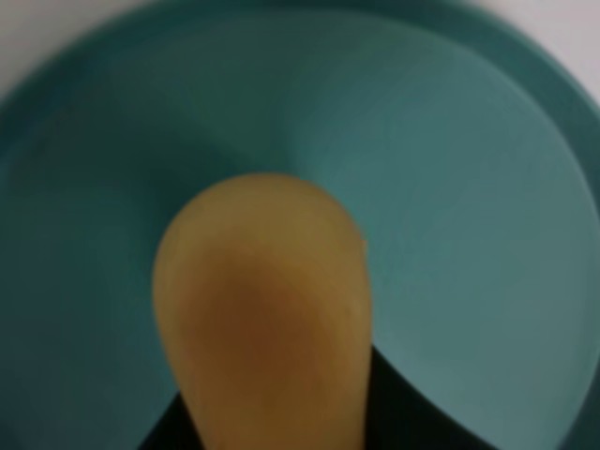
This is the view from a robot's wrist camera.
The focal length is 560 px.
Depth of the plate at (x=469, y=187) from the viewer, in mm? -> 180mm
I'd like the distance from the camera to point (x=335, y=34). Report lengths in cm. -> 16.6cm
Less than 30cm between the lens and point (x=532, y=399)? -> Yes
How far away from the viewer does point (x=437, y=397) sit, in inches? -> 7.5in
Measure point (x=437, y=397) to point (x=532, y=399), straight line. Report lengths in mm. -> 35mm
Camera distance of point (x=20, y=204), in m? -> 0.166m
